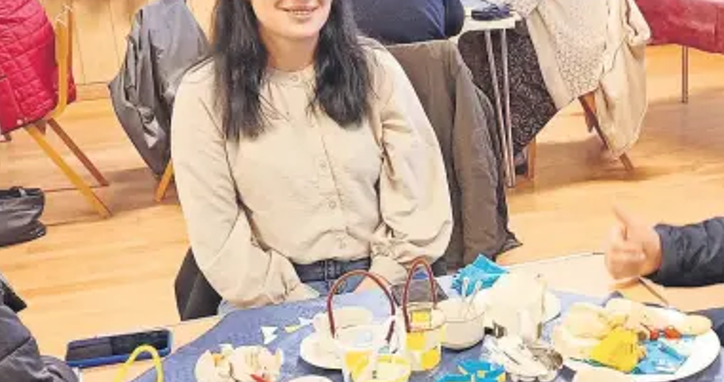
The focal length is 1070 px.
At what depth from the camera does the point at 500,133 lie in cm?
403

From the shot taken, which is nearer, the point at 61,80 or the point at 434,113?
the point at 434,113

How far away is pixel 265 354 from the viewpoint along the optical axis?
1.50 meters

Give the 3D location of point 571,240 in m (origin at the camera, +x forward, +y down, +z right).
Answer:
(3.63, 0.17, 0.71)

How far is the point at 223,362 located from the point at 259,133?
2.06 ft

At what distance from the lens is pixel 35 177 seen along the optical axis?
4.76 m

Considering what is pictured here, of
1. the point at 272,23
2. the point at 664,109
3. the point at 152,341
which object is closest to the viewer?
the point at 152,341

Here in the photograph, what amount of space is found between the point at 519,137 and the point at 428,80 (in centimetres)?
172

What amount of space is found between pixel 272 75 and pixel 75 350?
2.21 feet

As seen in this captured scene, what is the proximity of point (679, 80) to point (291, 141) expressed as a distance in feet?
13.2

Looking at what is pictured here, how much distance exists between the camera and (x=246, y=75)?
79.1 inches

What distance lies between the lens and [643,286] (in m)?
1.74

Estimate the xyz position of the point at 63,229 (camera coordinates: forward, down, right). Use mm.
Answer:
(4138, 145, -1140)

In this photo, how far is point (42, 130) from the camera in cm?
422

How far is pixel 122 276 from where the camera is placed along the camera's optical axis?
12.0ft

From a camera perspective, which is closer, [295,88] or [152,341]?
[152,341]

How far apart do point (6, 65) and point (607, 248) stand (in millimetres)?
2866

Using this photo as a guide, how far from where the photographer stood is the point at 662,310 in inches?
62.1

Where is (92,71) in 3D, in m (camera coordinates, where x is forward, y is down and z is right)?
(5.85, -0.65, -1.46)

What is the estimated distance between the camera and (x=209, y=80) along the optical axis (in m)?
2.03

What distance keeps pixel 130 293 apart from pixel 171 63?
94 centimetres

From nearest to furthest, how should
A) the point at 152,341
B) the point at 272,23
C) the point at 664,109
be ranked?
the point at 152,341, the point at 272,23, the point at 664,109

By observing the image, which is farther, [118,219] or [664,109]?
[664,109]
